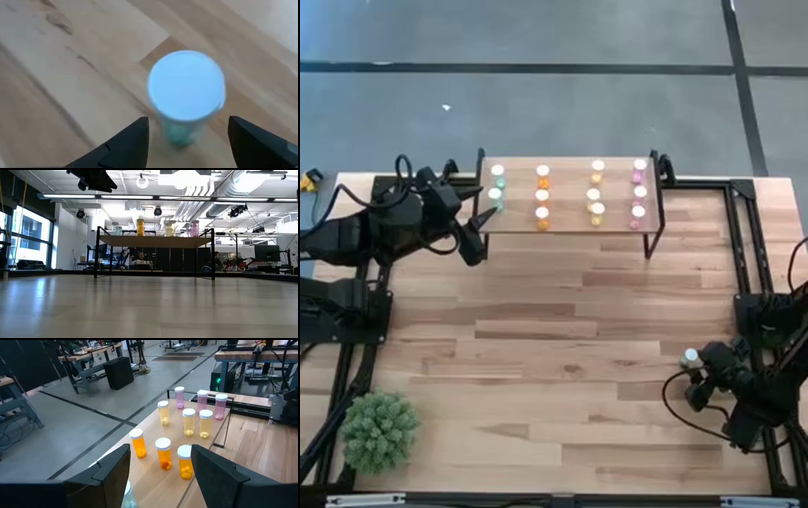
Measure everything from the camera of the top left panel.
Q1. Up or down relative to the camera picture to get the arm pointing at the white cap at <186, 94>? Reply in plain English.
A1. Needs to go up.

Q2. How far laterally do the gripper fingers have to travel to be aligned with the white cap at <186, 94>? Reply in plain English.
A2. 0.6 centimeters left, approximately.

